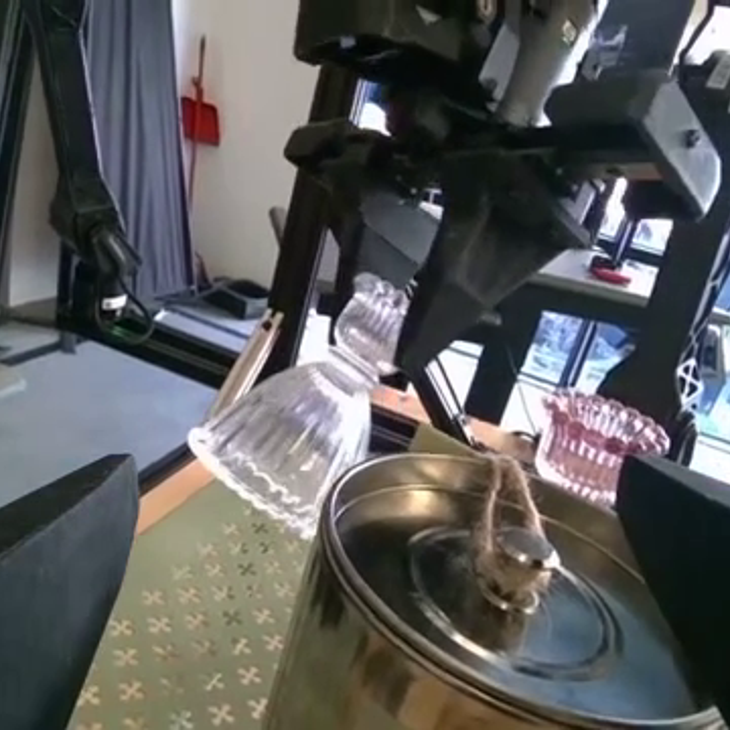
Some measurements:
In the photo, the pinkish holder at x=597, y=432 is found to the right of the gripper.
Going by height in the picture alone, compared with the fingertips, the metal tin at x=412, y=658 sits lower.
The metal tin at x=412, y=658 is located 0.03m from the end effector's fingertips.
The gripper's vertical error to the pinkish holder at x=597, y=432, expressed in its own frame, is 0.04m down.
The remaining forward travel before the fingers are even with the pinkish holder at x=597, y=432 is 0.10m.
